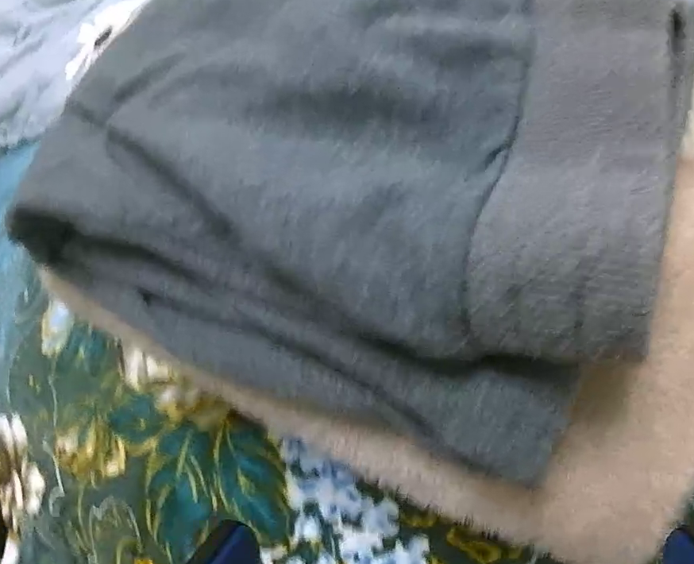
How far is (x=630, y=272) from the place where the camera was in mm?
84

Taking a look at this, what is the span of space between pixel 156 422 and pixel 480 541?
253 millimetres

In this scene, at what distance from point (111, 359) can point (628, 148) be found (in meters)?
0.408

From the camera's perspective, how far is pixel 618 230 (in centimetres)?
8.7

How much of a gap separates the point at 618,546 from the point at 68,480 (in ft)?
1.376

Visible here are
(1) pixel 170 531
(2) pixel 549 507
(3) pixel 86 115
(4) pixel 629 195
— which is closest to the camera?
(4) pixel 629 195

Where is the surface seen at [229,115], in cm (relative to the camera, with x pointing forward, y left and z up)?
(15.3, 4.1, 5.6)

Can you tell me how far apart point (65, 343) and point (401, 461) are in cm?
40.4

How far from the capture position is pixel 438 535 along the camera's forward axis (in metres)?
0.253

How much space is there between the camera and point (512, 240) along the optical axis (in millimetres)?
98

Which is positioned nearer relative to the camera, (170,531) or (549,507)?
(549,507)

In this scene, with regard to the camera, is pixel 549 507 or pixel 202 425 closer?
pixel 549 507

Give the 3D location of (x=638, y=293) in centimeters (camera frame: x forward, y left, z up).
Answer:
(8.3, -5.6, -0.1)

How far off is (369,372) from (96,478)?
33.5 centimetres

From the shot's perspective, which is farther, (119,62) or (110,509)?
(110,509)

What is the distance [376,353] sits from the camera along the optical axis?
0.127m

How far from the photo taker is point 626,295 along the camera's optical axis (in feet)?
0.278

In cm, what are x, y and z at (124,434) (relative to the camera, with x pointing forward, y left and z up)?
(35.4, 18.6, -11.2)

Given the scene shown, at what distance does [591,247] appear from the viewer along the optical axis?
0.089 metres

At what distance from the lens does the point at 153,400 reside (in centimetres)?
35.8

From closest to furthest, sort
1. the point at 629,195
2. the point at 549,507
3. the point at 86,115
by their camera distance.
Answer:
the point at 629,195 < the point at 549,507 < the point at 86,115

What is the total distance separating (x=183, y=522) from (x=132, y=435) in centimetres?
8.5

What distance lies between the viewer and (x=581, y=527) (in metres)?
0.120
